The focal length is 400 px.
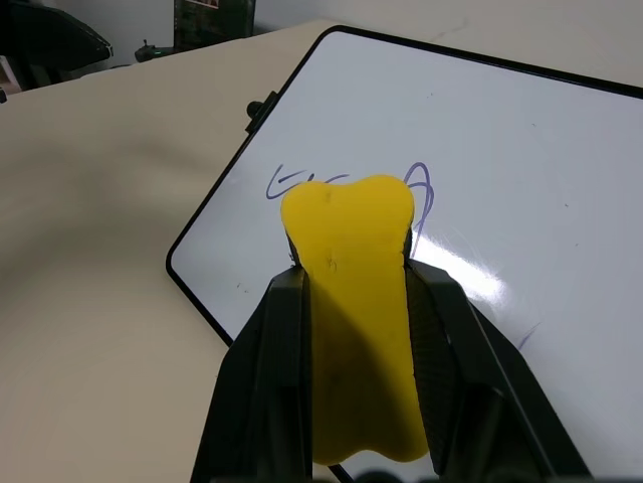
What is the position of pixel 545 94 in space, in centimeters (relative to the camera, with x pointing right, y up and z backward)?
(9.7, 6.2, -16.6)

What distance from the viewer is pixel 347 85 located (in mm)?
222

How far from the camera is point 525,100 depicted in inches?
6.64

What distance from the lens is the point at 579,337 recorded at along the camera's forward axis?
0.134m

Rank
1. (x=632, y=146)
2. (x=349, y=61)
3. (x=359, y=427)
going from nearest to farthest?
(x=359, y=427) < (x=632, y=146) < (x=349, y=61)

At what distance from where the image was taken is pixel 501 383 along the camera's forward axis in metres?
0.061

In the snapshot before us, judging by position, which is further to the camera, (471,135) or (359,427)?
(471,135)

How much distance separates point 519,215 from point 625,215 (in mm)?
34

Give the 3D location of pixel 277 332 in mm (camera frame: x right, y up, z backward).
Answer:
(-7, -16, -70)

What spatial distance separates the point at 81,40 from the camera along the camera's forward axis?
0.182 m

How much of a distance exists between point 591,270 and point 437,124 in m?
0.090

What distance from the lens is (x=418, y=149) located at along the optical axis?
186 millimetres

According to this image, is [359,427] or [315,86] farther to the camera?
[315,86]

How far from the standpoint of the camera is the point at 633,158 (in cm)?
14.3

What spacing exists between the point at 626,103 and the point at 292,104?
162 mm

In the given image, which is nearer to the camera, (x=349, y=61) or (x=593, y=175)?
(x=593, y=175)

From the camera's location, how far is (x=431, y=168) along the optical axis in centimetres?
17.9

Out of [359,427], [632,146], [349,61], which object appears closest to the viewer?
[359,427]

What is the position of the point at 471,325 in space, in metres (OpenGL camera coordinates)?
(0.027, -0.015, -0.069)

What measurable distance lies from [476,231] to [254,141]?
0.475ft

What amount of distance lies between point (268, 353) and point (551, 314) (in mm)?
118

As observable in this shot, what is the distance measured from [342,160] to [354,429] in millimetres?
145

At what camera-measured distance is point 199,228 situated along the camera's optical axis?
0.794 ft
